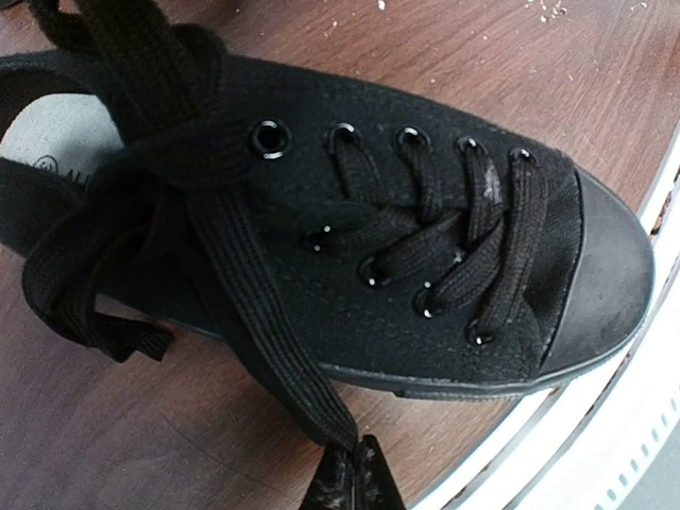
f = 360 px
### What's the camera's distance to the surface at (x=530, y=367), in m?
0.090 meters

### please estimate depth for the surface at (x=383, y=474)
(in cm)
7.1 centimeters

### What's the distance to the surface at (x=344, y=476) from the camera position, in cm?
7.2 centimeters

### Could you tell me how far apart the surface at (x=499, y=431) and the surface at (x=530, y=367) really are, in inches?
2.4 inches

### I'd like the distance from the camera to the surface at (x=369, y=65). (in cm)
12.4 centimeters

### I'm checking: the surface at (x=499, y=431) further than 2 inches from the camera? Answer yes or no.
Yes

